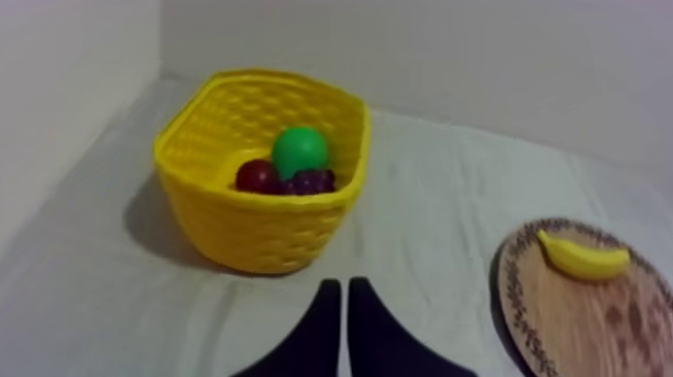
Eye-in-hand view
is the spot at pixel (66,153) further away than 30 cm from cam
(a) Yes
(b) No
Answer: (a)
